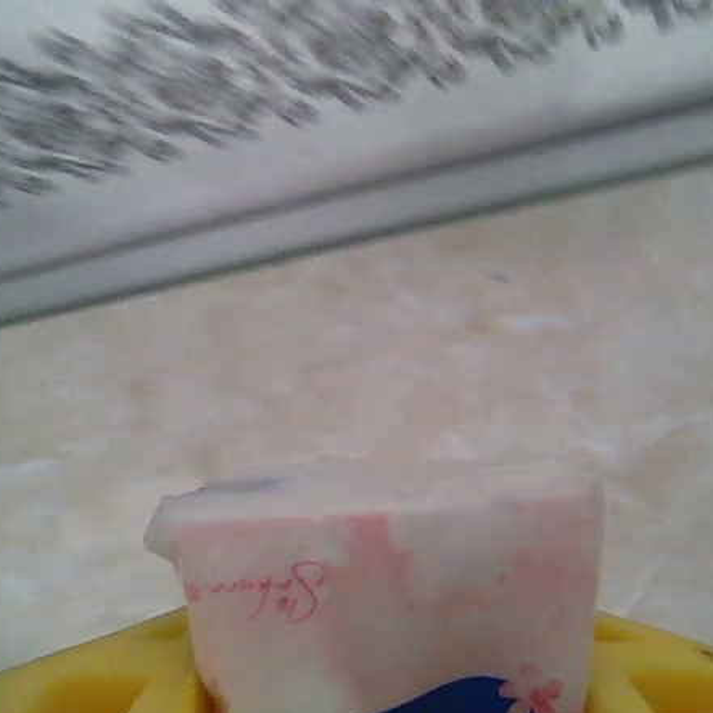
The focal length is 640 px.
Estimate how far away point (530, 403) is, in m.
0.252
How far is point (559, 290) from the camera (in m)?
0.258
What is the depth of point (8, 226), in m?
0.288
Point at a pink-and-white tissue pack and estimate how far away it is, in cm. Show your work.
Location: (393, 615)
Edge pixels: (189, 617), (593, 617)
Apparent size = 593 − 189 = 404 px
Real size ≈ 4.2 cm
Distance from the camera = focal length × real size / apparent size = 640 × 4.2 / 404 = 6.7 cm
